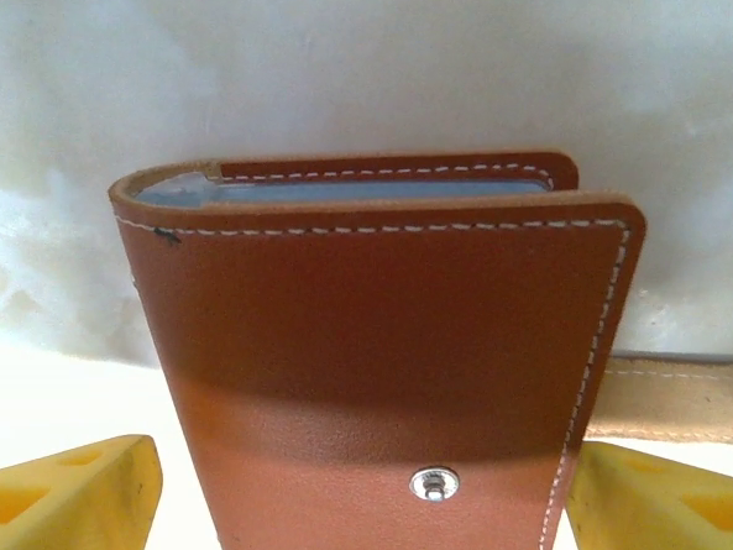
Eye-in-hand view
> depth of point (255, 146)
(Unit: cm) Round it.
about 8 cm
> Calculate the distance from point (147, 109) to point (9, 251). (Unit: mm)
about 46 mm
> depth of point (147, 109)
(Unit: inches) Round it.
about 3 in
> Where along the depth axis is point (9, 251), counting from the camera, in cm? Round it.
about 10 cm
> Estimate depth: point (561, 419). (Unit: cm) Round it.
about 8 cm
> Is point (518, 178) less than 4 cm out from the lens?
no
